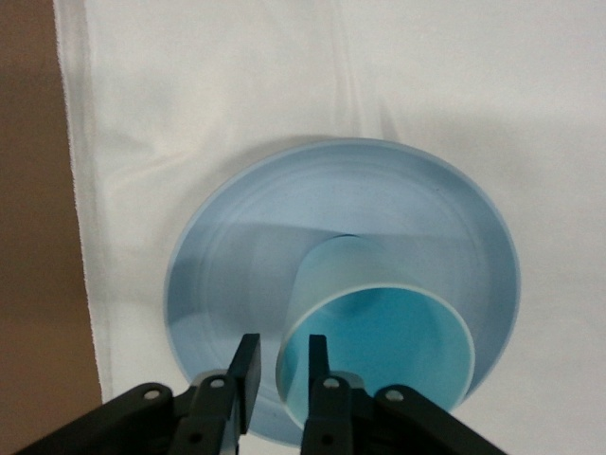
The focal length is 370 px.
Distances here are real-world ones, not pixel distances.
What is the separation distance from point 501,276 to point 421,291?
10.7 centimetres

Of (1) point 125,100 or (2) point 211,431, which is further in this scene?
(1) point 125,100

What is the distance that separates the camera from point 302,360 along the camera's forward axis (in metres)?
0.16

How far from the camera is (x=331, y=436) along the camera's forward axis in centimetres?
8.6

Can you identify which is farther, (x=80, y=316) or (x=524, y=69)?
(x=80, y=316)

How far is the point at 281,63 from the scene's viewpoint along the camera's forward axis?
7.08 inches

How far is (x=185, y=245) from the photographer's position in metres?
0.20

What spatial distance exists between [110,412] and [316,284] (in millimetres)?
83

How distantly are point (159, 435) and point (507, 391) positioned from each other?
248mm

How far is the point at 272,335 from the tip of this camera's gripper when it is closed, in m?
0.06

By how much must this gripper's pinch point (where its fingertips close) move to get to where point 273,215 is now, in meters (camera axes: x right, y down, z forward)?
(-0.007, -0.071, 0.035)

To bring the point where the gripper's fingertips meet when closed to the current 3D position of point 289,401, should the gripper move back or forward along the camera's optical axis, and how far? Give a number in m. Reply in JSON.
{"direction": "back", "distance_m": 0.027}

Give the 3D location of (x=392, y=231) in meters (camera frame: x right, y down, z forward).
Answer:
(0.049, 0.000, 0.207)

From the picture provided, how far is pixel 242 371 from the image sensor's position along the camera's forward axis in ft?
0.42

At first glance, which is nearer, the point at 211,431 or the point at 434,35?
the point at 211,431

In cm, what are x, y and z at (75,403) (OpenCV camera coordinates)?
(-15.4, 11.5, 24.3)

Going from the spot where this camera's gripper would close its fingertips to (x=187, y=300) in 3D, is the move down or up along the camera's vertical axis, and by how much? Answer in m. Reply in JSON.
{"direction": "up", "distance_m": 0.023}

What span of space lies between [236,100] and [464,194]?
0.13m

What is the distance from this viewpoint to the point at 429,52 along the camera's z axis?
7.17 inches

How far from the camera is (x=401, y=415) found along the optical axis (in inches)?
3.96

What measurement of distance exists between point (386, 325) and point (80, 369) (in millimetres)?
196

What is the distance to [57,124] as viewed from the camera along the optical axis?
0.18 meters

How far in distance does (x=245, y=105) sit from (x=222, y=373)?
12.7 cm

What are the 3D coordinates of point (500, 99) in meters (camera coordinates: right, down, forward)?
(0.102, -0.070, 0.192)

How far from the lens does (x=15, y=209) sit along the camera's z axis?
19.9 cm

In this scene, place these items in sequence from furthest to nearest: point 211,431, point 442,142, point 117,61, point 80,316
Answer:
point 80,316 > point 442,142 > point 117,61 > point 211,431

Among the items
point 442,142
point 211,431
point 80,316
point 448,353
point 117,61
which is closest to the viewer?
point 211,431
